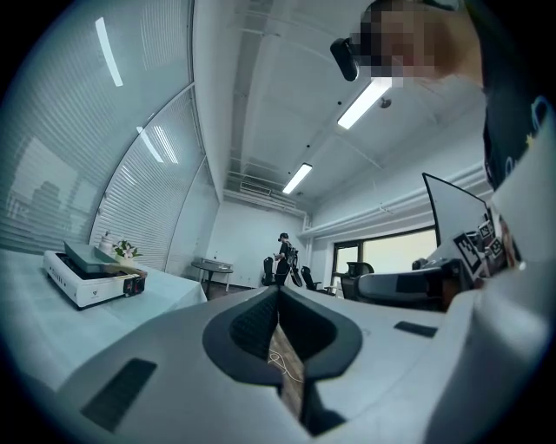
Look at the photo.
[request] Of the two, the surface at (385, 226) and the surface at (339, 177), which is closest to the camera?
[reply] The surface at (385, 226)
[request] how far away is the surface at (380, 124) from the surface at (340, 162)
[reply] 3.9 feet
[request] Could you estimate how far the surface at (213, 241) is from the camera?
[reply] 11.5 feet
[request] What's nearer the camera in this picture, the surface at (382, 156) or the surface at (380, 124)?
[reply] The surface at (380, 124)
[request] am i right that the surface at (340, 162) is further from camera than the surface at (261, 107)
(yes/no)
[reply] Yes
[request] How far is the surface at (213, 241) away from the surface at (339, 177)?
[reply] 12.7 feet
